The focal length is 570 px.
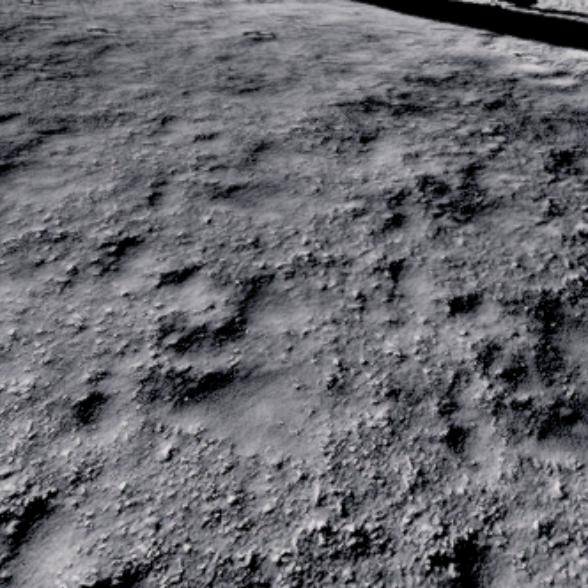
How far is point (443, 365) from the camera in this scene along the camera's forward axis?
7.55m

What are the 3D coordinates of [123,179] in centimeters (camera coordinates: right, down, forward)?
(-303, -203, 954)

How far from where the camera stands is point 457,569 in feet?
18.8

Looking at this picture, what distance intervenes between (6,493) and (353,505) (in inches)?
135

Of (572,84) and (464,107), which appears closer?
(464,107)

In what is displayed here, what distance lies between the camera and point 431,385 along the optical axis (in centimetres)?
729

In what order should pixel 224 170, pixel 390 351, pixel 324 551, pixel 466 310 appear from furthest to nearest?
1. pixel 224 170
2. pixel 466 310
3. pixel 390 351
4. pixel 324 551

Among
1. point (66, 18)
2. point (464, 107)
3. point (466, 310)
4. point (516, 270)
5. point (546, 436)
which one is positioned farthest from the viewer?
point (66, 18)

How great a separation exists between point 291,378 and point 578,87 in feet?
41.8

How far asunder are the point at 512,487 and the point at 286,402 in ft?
8.17

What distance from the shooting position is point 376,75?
1428cm

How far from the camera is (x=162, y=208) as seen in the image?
912 centimetres

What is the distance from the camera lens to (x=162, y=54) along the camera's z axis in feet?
44.7

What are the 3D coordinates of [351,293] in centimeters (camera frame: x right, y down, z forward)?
(78, -5, 828)

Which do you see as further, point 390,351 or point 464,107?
point 464,107

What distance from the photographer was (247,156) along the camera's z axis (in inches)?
417

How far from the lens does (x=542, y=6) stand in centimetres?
3761

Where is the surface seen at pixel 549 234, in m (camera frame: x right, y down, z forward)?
(4.20, -1.05, 9.94)

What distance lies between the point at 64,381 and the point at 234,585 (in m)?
2.92

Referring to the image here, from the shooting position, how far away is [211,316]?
299 inches

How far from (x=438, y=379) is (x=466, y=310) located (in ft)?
4.66

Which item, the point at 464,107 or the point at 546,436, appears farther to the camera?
the point at 464,107

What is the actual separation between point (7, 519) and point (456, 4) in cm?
2590
